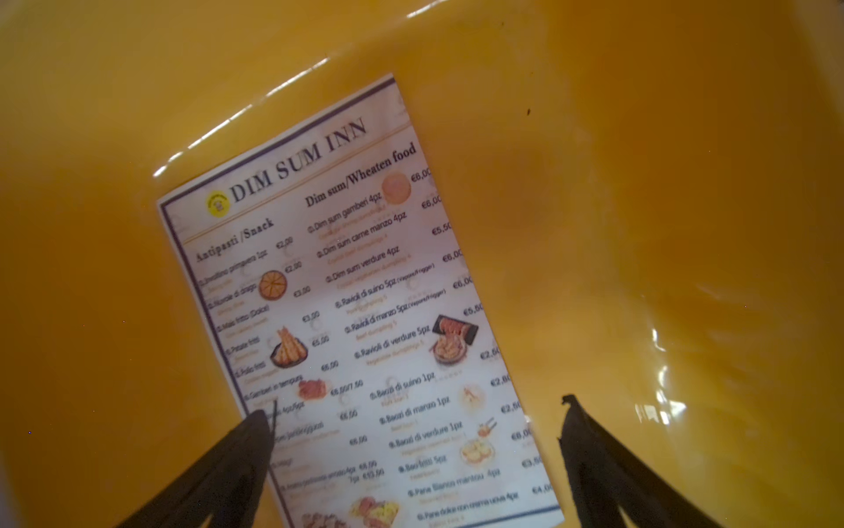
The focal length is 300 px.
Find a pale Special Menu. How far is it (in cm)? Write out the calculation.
Location: (314, 243)
Opposite edges: (234, 395), (478, 298)
Size in the image = sqrt((478 - 234)^2 + (395 - 298)^2) = 263 px
Real size: about 13.9 cm
Distance from the camera = focal length * real size / size in the image = 300 * 13.9 / 263 = 15.9 cm
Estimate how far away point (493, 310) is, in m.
0.136
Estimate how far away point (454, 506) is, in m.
0.144
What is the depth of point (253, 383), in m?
0.159
